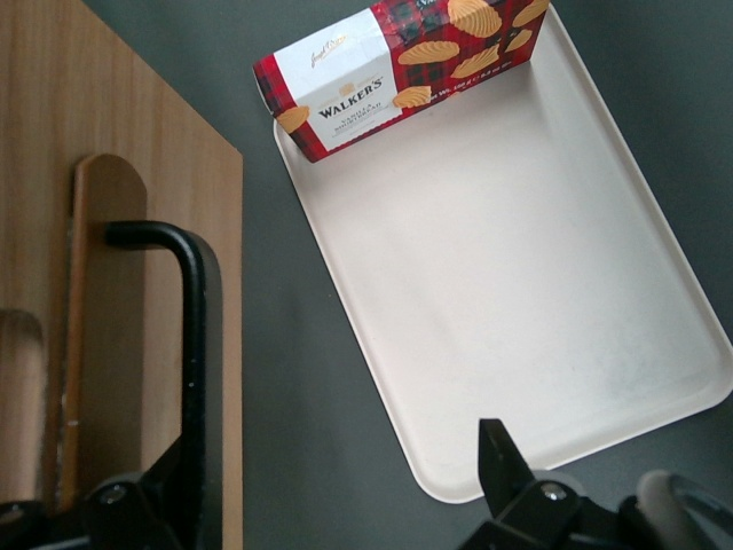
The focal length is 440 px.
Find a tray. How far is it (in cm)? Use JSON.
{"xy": [538, 287], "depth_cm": 36.9}
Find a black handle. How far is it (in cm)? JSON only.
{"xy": [189, 344], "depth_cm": 12.3}
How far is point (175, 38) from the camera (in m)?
0.43
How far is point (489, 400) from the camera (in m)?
0.37
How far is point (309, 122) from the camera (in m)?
0.33
